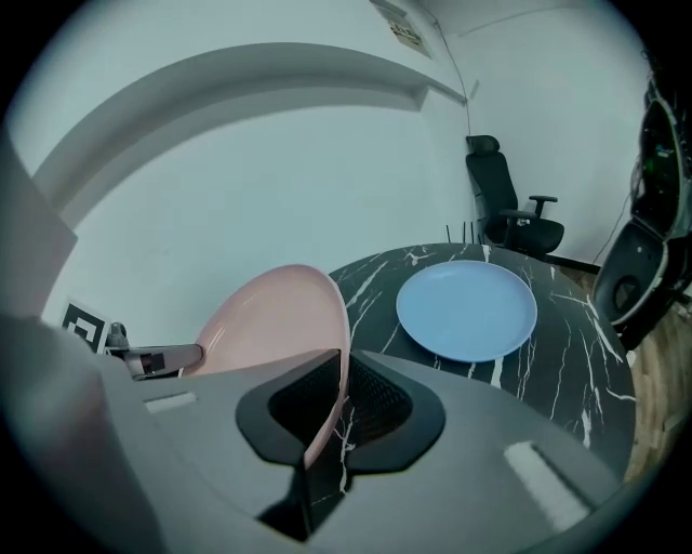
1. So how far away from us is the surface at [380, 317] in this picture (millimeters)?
329 mm
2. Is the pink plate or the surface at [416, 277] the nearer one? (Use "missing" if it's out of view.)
the pink plate
